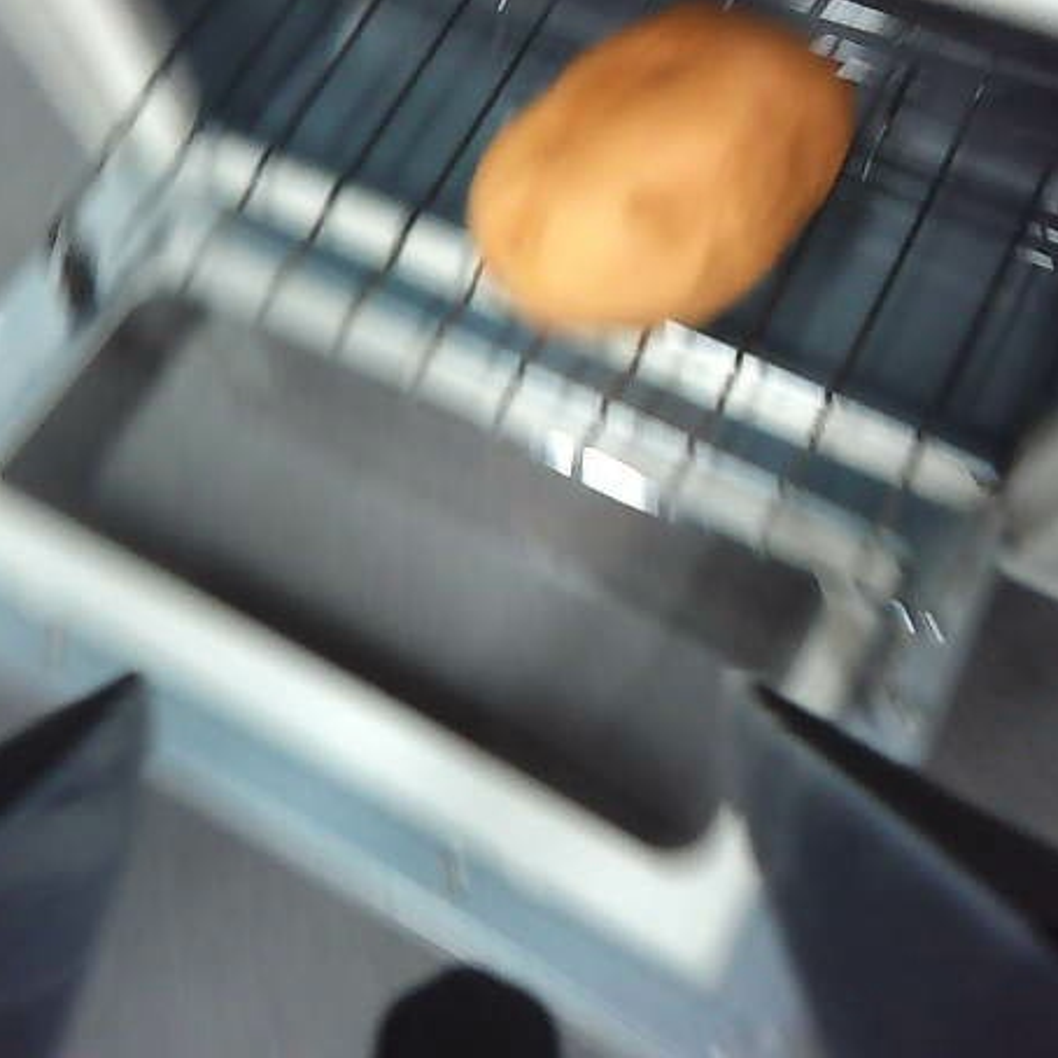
Give me the width of the potato near (660, 166), please.
8.3 cm

What's the camera's distance to the potato near (660, 166)?
21.8 cm

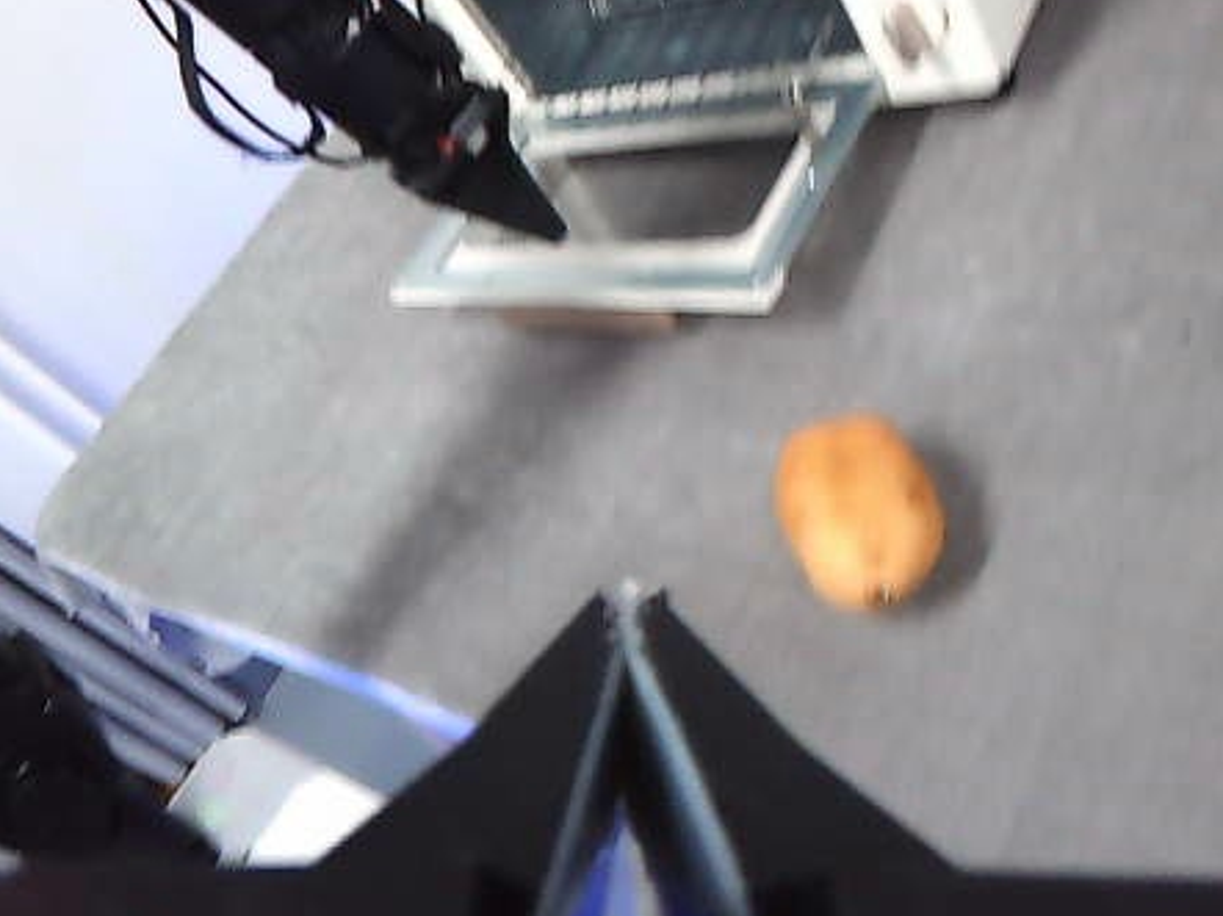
What's the camera's distance to the potato near (859, 505)?
48.9 cm

